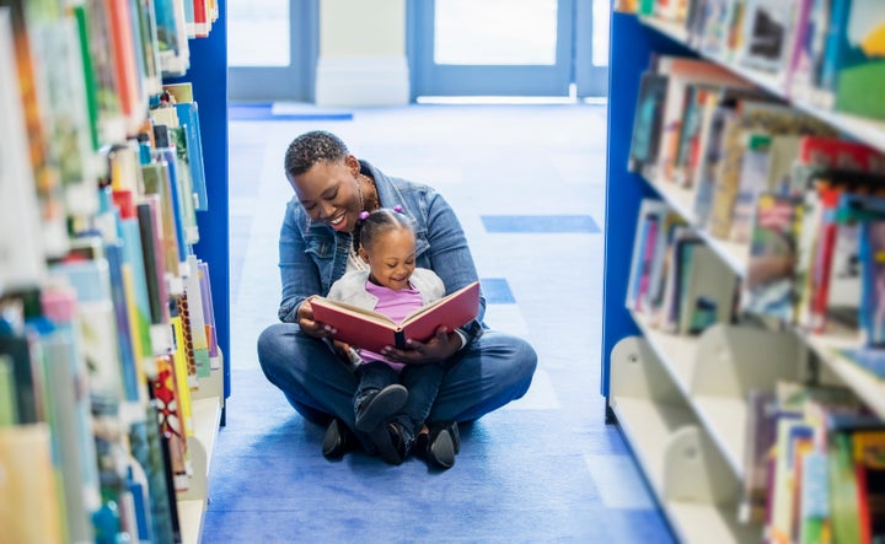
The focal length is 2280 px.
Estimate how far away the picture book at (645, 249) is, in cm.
552.0
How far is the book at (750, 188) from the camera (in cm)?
482.3
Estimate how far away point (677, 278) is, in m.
5.316
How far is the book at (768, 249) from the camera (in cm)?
460.8
